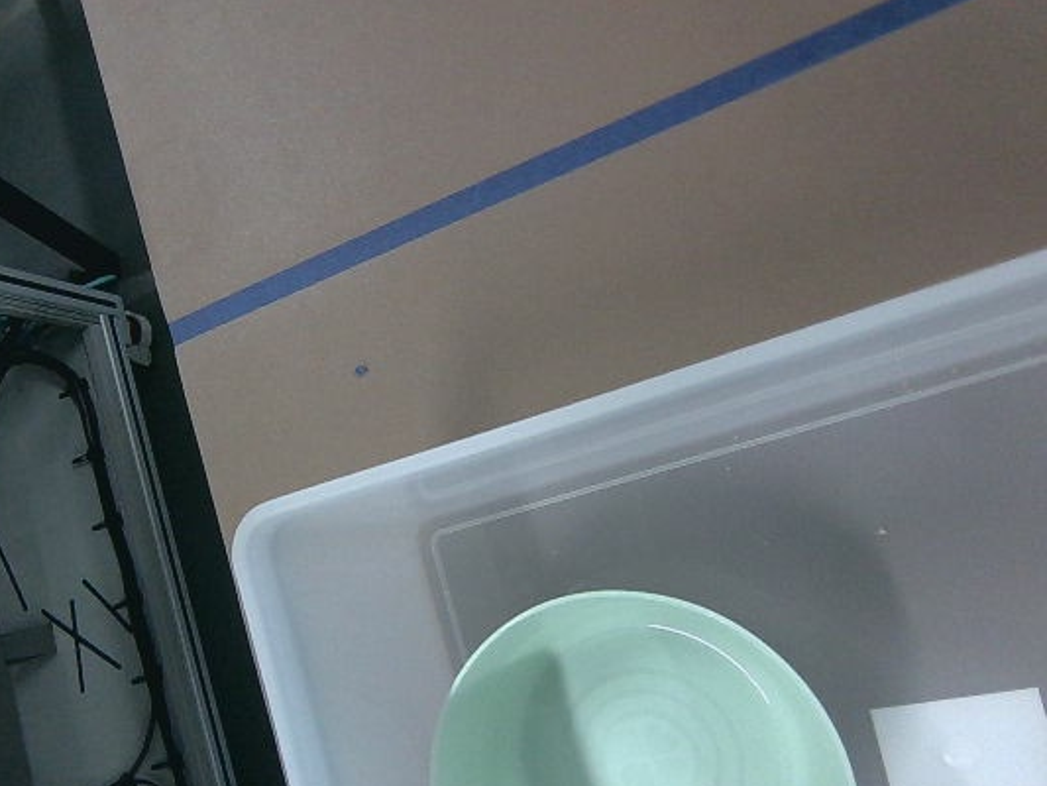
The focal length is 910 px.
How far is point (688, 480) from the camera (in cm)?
29.8
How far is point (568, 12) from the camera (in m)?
0.32
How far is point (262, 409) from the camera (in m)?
0.36
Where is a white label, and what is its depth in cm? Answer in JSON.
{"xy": [959, 753], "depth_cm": 26.7}
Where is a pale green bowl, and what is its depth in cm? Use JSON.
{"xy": [645, 769], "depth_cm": 30.1}
